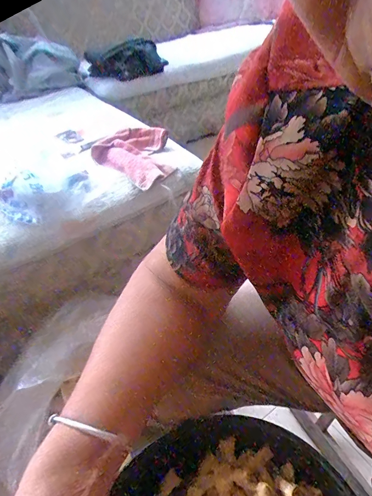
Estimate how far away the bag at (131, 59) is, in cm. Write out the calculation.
Opposite edges: (89, 74), (159, 54)
Physical span ≈ 32.7 cm
Span in the image = sqrt((159 - 89)^2 + (74 - 54)^2) = 73 px
Focal length ≈ 320 px
Distance = focal length * physical span / span in the image = 320 * 32.7 / 73 = 143.3 cm
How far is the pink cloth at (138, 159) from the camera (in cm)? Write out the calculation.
Opposite edges: (90, 148), (163, 148)
Physical span ≈ 18.3 cm
Span in the image = 163 - 90 = 73 px
Distance = focal length * physical span / span in the image = 320 * 18.3 / 73 = 80.2 cm
